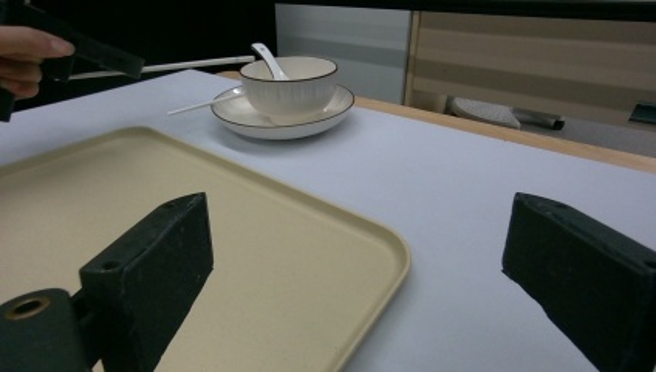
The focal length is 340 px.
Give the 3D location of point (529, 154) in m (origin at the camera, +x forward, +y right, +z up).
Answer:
(0.356, 0.216, 0.033)

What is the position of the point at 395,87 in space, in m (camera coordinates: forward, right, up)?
(1.536, 0.310, 0.447)

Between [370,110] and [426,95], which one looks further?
[426,95]

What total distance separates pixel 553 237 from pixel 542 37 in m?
1.316

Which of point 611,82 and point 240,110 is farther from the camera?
point 611,82

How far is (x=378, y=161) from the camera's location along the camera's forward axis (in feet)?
1.141

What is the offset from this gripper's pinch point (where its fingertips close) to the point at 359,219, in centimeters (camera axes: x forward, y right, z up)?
(13.9, 1.5, -1.9)

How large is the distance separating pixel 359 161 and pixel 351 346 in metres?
0.209

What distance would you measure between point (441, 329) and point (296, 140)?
26.8 centimetres

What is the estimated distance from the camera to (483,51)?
1235 mm

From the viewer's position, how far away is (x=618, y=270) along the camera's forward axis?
0.064 m

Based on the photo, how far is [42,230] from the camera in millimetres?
261

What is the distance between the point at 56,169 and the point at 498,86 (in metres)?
1.356

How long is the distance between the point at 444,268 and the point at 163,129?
37.7 cm

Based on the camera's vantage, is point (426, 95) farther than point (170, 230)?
Yes

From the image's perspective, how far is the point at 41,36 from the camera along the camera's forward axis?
11.92 inches

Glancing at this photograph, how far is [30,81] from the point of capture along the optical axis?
32.5 cm

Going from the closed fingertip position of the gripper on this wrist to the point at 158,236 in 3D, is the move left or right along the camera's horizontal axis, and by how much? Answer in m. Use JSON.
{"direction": "left", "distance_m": 0.043}

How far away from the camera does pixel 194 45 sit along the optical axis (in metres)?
1.210

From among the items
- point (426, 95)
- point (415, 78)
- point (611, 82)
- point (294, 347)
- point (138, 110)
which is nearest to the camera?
point (294, 347)

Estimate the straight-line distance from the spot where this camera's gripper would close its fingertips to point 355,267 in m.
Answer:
0.122

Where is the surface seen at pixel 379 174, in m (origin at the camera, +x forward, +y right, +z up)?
(0.328, 0.051, 0.011)

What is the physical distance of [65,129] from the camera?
43.8cm

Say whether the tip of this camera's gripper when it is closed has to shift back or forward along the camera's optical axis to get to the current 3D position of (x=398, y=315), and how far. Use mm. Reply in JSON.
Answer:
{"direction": "forward", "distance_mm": 83}

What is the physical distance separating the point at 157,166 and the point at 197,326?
208 mm

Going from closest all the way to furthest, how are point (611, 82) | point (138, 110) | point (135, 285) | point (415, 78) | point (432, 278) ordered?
point (135, 285), point (432, 278), point (138, 110), point (611, 82), point (415, 78)

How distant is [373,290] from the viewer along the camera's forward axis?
0.683 ft
